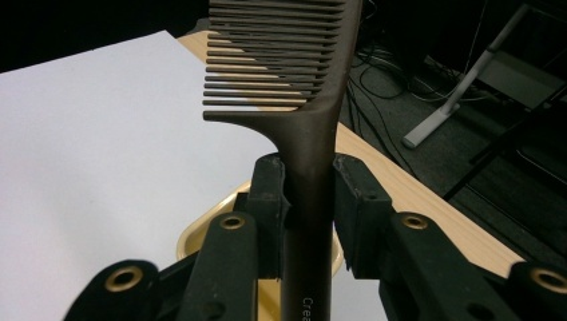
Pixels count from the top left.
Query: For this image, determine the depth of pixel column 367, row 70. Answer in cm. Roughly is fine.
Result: around 169 centimeters
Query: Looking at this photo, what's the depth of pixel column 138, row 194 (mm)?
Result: around 300 millimeters
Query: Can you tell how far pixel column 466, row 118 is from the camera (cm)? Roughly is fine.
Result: around 153 centimeters
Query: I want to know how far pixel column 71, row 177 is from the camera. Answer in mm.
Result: around 301 millimeters
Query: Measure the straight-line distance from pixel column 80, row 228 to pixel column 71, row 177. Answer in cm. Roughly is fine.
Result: around 6 centimeters
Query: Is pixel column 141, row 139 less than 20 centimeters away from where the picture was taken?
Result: no
